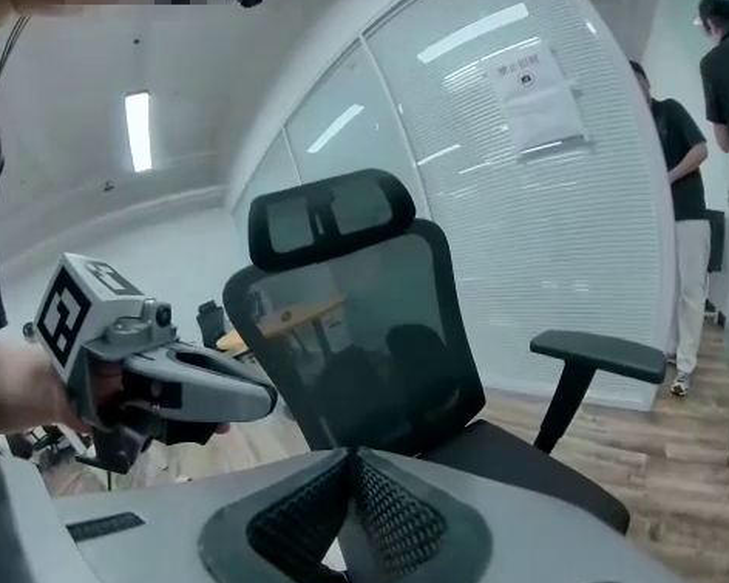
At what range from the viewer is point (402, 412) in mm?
489

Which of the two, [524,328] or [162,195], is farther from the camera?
[162,195]

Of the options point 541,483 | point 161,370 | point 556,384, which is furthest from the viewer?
point 556,384

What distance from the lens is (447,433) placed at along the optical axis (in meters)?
0.54

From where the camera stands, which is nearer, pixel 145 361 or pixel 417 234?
pixel 145 361

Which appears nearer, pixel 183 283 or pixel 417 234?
pixel 417 234

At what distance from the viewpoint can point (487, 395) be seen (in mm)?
1281

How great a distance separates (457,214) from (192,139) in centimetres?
355.2

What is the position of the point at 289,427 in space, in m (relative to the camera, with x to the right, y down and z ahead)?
(-0.559, 0.999, 1.488)

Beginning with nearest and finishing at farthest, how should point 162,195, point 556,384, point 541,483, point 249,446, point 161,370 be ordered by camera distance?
point 161,370, point 541,483, point 556,384, point 249,446, point 162,195

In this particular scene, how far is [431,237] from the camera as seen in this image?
1.900 feet

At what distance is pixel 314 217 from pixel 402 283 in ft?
0.80

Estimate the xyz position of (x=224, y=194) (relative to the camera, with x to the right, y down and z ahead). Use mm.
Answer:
(-2359, -1757, 3596)

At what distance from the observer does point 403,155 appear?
1.35m

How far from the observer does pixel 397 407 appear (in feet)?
1.59

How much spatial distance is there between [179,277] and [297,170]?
2.62 m

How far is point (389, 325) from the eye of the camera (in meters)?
0.51

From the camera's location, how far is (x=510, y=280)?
112.2cm

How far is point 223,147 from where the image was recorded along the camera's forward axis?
301.2 cm

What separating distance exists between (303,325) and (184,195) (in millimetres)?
4017

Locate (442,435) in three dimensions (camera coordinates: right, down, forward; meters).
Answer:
(0.215, 0.376, 0.533)

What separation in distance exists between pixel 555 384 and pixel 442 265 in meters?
1.12

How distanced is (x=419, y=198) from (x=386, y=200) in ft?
3.18
